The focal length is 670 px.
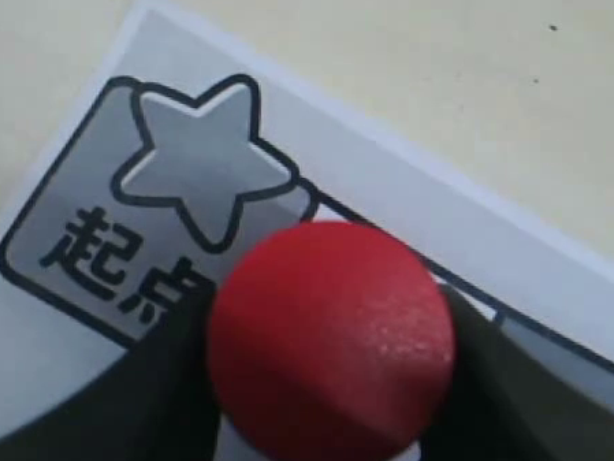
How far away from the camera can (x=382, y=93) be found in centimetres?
14.8

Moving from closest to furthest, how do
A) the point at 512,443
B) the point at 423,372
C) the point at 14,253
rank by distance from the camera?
the point at 512,443 < the point at 423,372 < the point at 14,253

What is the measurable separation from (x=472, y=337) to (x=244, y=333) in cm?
3.2

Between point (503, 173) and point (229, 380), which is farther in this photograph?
point (503, 173)

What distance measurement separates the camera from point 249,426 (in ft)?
0.31

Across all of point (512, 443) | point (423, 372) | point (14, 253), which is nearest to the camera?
point (512, 443)

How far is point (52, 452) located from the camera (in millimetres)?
66

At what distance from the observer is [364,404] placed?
94 millimetres

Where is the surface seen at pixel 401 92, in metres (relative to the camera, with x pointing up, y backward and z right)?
(0.031, -0.148, 0.021)

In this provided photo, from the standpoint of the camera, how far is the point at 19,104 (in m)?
0.14

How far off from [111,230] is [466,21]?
91 mm

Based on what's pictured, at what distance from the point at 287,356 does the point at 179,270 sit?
5.5 cm

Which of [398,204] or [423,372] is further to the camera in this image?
[398,204]

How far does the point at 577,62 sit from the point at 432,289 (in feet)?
0.27

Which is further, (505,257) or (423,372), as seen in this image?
(505,257)

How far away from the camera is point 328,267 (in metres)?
0.10

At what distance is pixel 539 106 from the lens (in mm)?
151

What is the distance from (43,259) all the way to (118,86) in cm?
4.0

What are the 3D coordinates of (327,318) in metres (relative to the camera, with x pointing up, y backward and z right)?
(-0.012, -0.095, 0.003)

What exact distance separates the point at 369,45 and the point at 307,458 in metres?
0.09

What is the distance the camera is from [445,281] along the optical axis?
148 mm

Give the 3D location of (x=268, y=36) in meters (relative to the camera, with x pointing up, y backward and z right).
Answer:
(0.043, -0.146, -0.008)

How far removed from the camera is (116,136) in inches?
5.64
